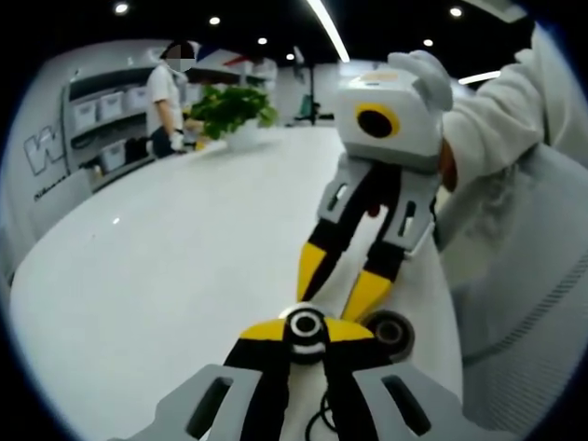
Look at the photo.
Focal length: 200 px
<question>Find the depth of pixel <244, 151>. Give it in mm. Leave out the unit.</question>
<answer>762</answer>
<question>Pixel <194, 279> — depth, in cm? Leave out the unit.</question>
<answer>18.4</answer>
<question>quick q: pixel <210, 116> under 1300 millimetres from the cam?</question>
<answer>Yes.</answer>
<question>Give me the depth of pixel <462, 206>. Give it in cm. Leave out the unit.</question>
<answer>20.3</answer>
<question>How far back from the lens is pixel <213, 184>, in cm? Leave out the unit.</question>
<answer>43.4</answer>
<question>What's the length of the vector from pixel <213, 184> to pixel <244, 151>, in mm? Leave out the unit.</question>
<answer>383</answer>
